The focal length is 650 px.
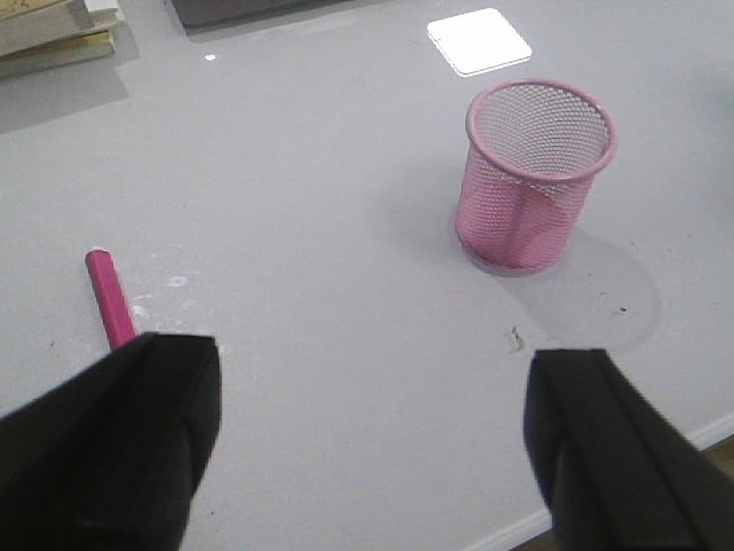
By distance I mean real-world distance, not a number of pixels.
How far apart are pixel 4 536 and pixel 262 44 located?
563 mm

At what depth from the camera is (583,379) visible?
3.95 inches

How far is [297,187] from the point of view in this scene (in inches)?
19.05

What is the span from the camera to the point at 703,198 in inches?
18.90

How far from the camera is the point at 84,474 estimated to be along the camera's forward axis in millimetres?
81

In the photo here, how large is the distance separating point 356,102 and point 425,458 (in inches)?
11.77

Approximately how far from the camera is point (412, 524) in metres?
0.35

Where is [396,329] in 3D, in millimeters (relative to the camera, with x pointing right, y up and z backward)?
(19, -34, -416)

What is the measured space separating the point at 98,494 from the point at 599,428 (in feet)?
0.21

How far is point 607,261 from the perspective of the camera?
17.59 inches

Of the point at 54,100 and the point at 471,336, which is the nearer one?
the point at 471,336

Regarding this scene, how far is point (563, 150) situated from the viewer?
0.41m

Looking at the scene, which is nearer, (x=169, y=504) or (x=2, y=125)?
(x=169, y=504)

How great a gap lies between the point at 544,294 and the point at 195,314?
226 mm

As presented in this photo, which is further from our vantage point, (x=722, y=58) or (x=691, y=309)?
(x=722, y=58)

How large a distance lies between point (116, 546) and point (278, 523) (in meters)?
0.29

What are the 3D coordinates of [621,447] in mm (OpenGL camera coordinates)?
(33, -22, -86)

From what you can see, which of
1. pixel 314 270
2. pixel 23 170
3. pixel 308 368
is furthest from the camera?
pixel 23 170

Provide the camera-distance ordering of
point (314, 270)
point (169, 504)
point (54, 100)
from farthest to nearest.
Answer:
point (54, 100)
point (314, 270)
point (169, 504)

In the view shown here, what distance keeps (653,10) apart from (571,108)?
0.992 ft

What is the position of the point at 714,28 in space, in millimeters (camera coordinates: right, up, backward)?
(326, 231, -599)

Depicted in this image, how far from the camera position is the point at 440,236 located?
0.46 m

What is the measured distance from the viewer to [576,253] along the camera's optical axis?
1.477ft
